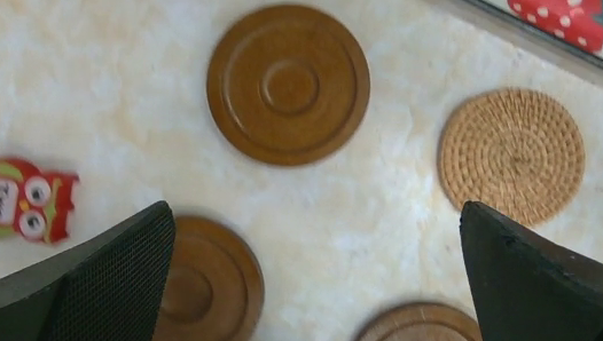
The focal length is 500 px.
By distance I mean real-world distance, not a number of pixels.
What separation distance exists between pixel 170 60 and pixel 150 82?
2.1 centimetres

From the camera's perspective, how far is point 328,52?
32.8cm

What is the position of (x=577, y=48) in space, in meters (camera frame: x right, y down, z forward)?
(0.179, -0.079, 0.311)

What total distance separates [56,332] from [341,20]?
0.290m

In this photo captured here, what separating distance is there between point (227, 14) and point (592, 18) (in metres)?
0.247

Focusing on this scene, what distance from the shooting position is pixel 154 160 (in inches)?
13.77

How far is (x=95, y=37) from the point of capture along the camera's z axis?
343mm

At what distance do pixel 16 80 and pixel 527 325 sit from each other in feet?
1.187

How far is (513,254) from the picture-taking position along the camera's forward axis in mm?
109

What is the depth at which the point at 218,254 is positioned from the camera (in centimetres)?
34.5

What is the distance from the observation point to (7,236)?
36.0cm

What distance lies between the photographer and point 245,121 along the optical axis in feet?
1.098

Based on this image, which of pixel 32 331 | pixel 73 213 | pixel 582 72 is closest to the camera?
pixel 32 331

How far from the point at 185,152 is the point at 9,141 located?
0.125 meters

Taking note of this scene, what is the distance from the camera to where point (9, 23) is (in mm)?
345

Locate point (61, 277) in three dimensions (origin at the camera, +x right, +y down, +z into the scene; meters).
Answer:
(-0.043, 0.019, 0.090)

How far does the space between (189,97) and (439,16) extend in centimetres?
18.1

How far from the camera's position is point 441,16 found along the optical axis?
33.1cm

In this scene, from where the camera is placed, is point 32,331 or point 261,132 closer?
point 32,331

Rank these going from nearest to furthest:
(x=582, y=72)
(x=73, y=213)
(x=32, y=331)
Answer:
(x=32, y=331)
(x=582, y=72)
(x=73, y=213)

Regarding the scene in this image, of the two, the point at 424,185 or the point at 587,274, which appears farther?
the point at 424,185

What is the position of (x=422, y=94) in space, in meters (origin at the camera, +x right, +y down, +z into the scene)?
(0.083, -0.053, 0.336)

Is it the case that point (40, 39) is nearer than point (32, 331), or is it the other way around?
point (32, 331)
